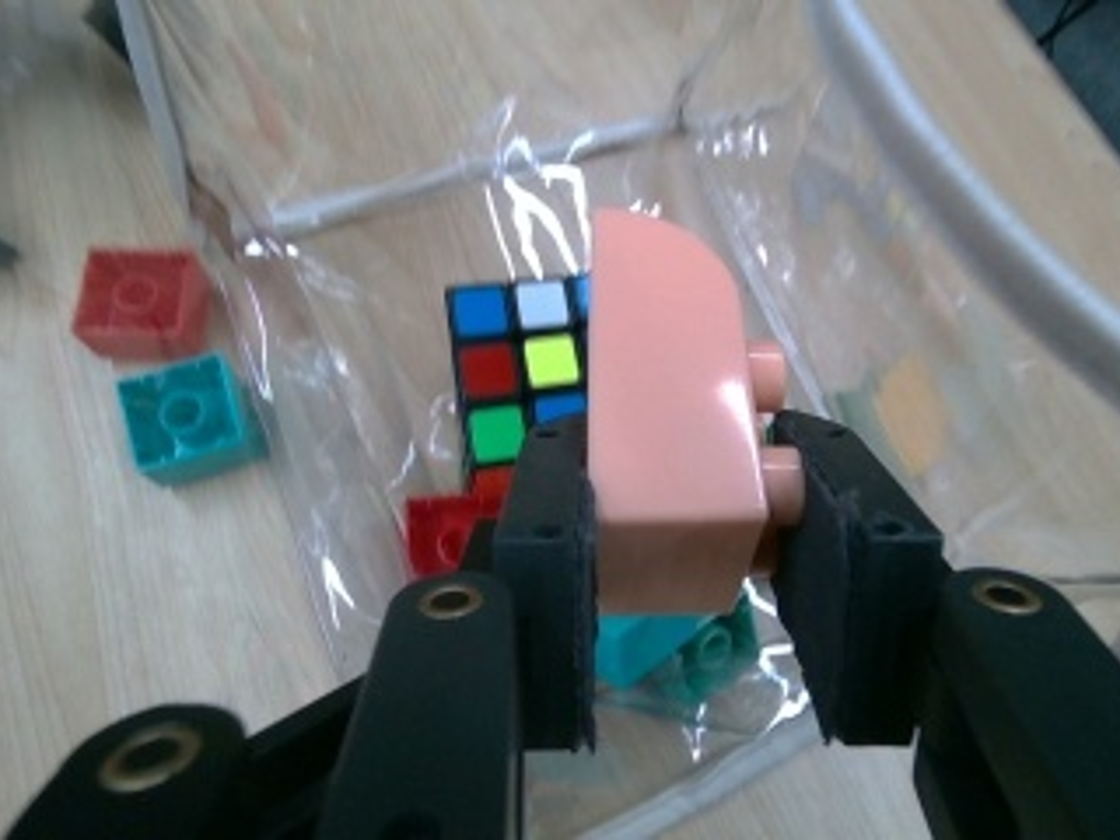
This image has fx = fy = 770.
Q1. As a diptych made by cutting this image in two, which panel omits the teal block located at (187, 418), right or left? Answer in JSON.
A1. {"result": "right"}

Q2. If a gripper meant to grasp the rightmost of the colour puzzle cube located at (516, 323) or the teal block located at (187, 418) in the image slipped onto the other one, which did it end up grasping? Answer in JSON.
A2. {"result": "the teal block"}

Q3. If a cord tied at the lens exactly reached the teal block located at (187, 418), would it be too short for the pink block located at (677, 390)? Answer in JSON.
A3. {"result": "no"}

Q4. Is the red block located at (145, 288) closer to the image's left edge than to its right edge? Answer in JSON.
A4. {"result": "yes"}

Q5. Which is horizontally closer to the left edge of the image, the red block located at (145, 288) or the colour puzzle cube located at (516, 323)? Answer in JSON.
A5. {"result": "the red block"}

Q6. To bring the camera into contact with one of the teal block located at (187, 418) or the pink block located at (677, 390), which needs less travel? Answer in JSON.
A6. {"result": "the pink block"}

